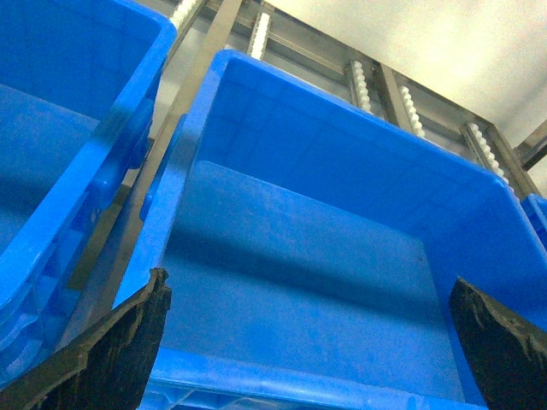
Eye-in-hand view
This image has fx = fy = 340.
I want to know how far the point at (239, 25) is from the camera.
about 88.0 cm
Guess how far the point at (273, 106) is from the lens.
about 40.2 cm
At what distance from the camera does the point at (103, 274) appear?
about 31.9 cm
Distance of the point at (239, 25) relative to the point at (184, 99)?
about 48.8 cm
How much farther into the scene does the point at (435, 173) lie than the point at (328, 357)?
about 8.6 cm
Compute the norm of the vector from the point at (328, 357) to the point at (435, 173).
about 28.4 cm
